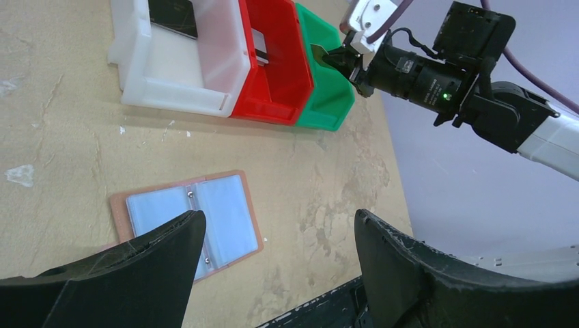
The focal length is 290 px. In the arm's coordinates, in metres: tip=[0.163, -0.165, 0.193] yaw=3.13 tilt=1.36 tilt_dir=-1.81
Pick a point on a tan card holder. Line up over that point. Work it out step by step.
Tan card holder: at (229, 213)
Spot straight below the gripper: (133, 252)
Gap right in the picture: about 0.092 m
Gap up in the picture: about 0.054 m
Picture right, in the arm's axes = (cos(yaw), sin(yaw)) = (cos(3.13), sin(3.13)) = (-1.000, 0.012)
Picture up, in the arm's axes = (-sin(yaw), cos(yaw)) = (-0.012, -1.000)
Move = gap right * picture right + gap up * picture up = 0.092 * (-1.000, 0.012) + 0.054 * (-0.012, -1.000) = (-0.093, -0.053) m
Goal = tip + move = (0.163, -0.165) + (-0.093, -0.053) = (0.070, -0.218) m
Length of the move = sqrt((-0.093)^2 + (-0.053)^2) = 0.107 m
Already lined up (within 0.02 m)? 0.107 >= 0.02, so no
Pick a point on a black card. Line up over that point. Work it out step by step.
Black card: at (173, 14)
Spot straight below the gripper: (133, 252)
Gap right in the picture: about -0.020 m, after correcting for the viewing angle (in raw pixels, the point is right of the landing spot)
Gap up in the picture: about 0.277 m
Picture right, in the arm's axes = (cos(yaw), sin(yaw)) = (cos(3.13), sin(3.13)) = (-1.000, 0.012)
Picture up, in the arm's axes = (-sin(yaw), cos(yaw)) = (-0.012, -1.000)
Move = gap right * picture right + gap up * picture up = -0.020 * (-1.000, 0.012) + 0.277 * (-0.012, -1.000) = (0.017, -0.277) m
Goal = tip + move = (0.163, -0.165) + (0.017, -0.277) = (0.180, -0.442) m
Length of the move = sqrt(0.017^2 + (-0.277)^2) = 0.278 m
Already lined up (within 0.02 m)? 0.278 >= 0.02, so no
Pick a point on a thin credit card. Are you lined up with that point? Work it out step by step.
Thin credit card: at (317, 49)
Spot straight below the gripper: (133, 252)
Gap right in the picture: about 0.181 m
Gap up in the picture: about 0.328 m
Picture right, in the arm's axes = (cos(yaw), sin(yaw)) = (cos(3.13), sin(3.13)) = (-1.000, 0.012)
Picture up, in the arm's axes = (-sin(yaw), cos(yaw)) = (-0.012, -1.000)
Move = gap right * picture right + gap up * picture up = 0.181 * (-1.000, 0.012) + 0.328 * (-0.012, -1.000) = (-0.185, -0.326) m
Goal = tip + move = (0.163, -0.165) + (-0.185, -0.326) = (-0.022, -0.491) m
Length of the move = sqrt((-0.185)^2 + (-0.326)^2) = 0.375 m
Lined up (within 0.02 m)? 0.375 >= 0.02, so no
